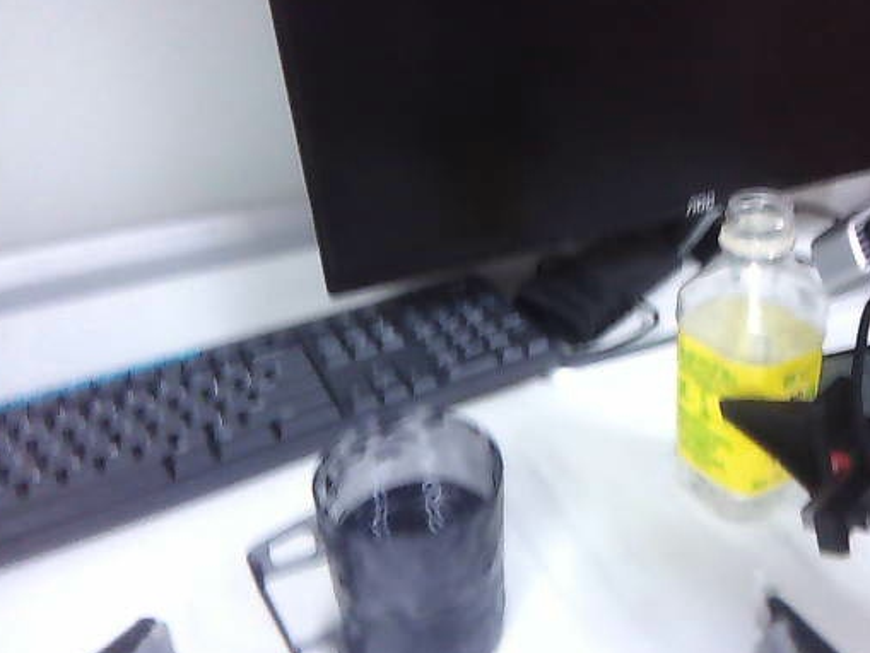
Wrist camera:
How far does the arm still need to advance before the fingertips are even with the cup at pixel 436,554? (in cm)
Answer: I'd say 14.9 cm.
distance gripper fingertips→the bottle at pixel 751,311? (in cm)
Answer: I estimate 28.0 cm.
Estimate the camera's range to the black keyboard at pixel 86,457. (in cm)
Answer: Approximately 43.8 cm.
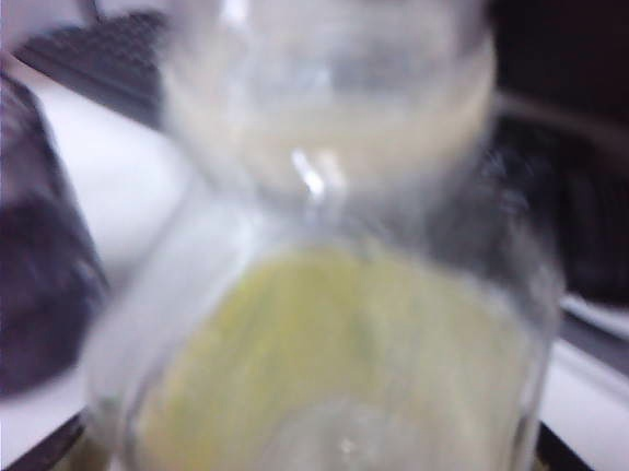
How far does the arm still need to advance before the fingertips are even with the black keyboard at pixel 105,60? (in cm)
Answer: I'd say 33.8 cm.
